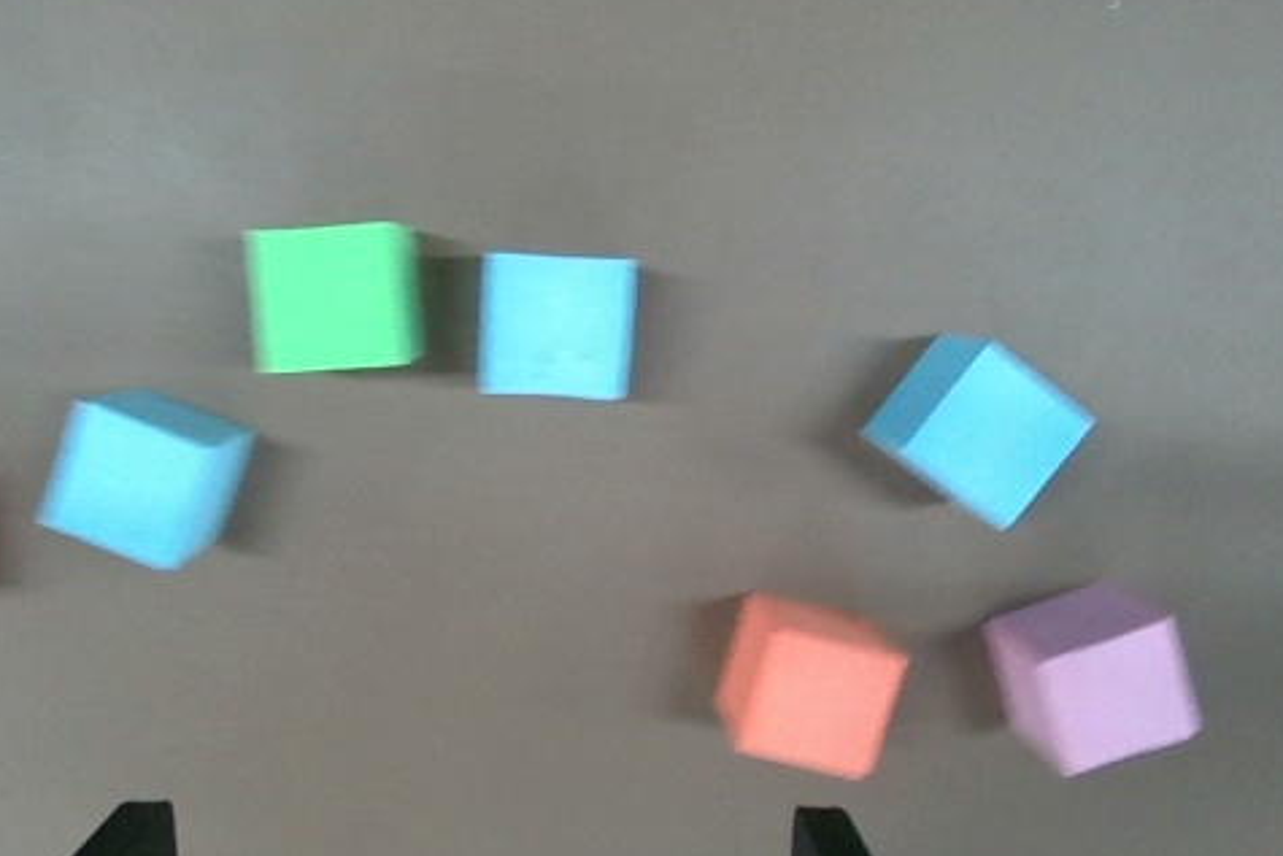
Input: To retreat from the purple block at (1089, 660), should a gripper at the image's centre head right or left in the picture?
Output: left
Input: Taking horizontal pixel position as a number rising toward the right, does the light blue block at (555, 311) score higher than the green cube at (333, 284)?
Output: yes
Input: Of the two ends of the x-interval covering the light blue cube at (147, 471) and the light blue block at (555, 311), which, left or right, is set by the light blue block at (555, 311)?
Output: right
Input: Which way, right or left in the camera's view, would the orange block at (814, 676) move if kicked on the side turned toward the purple block at (1089, 660)?
Output: left
